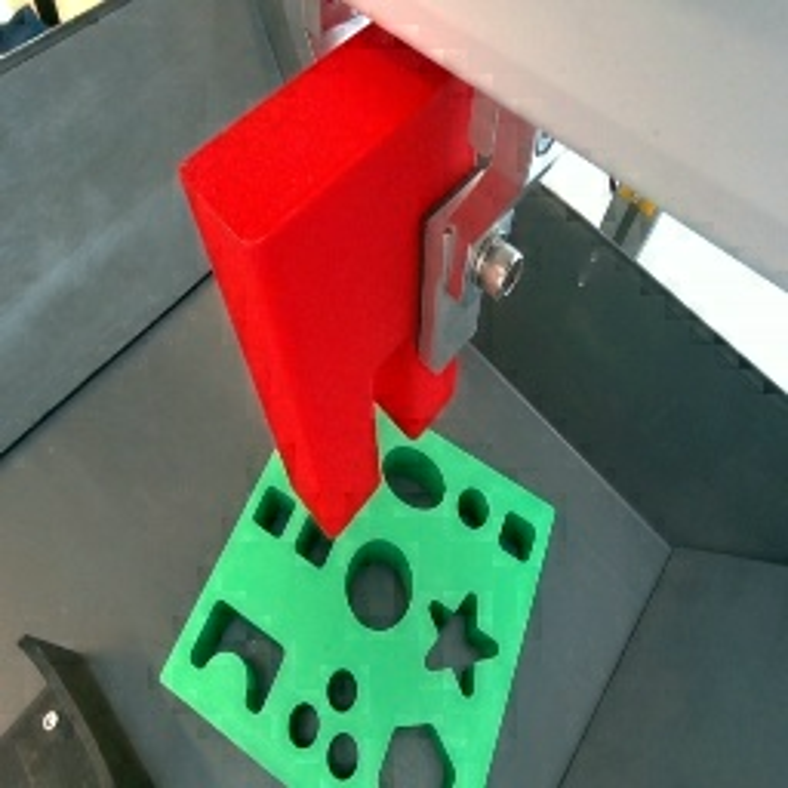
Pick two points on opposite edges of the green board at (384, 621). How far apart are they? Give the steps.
Real size ≈ 23.0 cm
Opposite edges: (227, 543), (508, 683)
Size in the image = √((508 − 227)² + (683 − 543)²) = 314 px
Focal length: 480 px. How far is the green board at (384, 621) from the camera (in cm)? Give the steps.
Distance = focal length × real size / size in the image = 480 × 23.0 / 314 = 35.2 cm
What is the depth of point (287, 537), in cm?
38.5
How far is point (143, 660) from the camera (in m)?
0.393
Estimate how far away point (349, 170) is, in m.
0.098
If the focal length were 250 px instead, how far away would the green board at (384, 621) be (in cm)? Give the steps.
Distance = focal length × real size / size in the image = 250 × 23.0 / 314 = 18.3 cm
